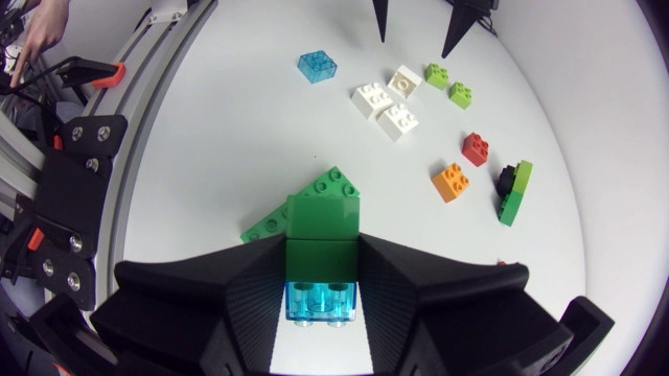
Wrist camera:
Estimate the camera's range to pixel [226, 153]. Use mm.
~197 mm.
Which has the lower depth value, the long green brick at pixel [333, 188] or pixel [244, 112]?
The long green brick at pixel [333, 188].
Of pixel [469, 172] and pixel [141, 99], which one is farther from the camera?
Pixel [469, 172].
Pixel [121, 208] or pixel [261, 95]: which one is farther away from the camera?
Pixel [261, 95].
